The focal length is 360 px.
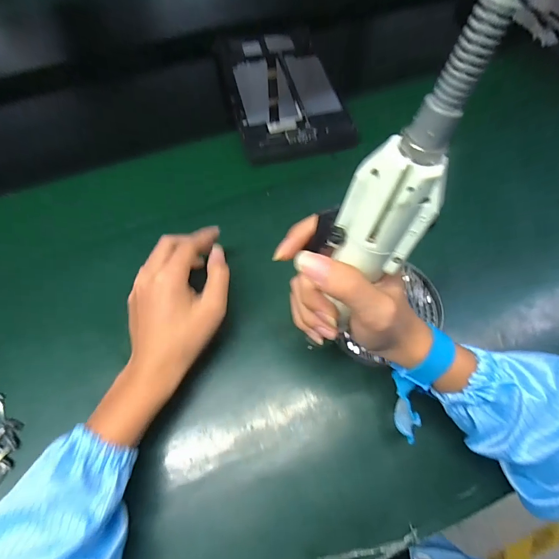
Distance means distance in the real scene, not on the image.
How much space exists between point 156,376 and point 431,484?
0.819 ft

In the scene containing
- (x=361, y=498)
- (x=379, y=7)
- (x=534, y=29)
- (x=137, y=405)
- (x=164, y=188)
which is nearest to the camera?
(x=137, y=405)

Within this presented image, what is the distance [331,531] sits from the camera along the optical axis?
29.7cm

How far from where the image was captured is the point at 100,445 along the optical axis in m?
0.26

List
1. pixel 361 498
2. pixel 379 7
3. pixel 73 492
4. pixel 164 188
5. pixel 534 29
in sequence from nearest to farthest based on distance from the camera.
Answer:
1. pixel 73 492
2. pixel 361 498
3. pixel 164 188
4. pixel 534 29
5. pixel 379 7

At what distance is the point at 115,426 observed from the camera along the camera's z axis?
26.8 cm

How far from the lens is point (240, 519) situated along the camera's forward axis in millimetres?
301

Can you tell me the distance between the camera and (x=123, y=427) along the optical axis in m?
0.27

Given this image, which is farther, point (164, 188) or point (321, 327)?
point (164, 188)

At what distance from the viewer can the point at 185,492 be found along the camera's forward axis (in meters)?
0.31

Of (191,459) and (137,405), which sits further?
(191,459)

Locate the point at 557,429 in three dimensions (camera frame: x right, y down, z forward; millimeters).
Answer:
(195, 105, 254)

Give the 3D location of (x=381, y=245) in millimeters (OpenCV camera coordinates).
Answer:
(54, -18, 192)

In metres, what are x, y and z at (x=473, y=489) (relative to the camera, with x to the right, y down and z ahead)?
(0.162, 0.176, 0.303)

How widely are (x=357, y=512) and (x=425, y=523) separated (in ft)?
0.18

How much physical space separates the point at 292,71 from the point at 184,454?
514 millimetres

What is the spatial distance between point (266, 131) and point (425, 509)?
0.45m

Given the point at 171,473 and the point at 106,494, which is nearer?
the point at 106,494

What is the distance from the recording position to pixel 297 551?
0.29 meters

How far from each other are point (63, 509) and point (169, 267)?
180 millimetres

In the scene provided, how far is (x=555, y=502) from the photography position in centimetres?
25.4

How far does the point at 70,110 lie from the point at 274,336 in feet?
2.37

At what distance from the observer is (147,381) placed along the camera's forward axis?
286 millimetres
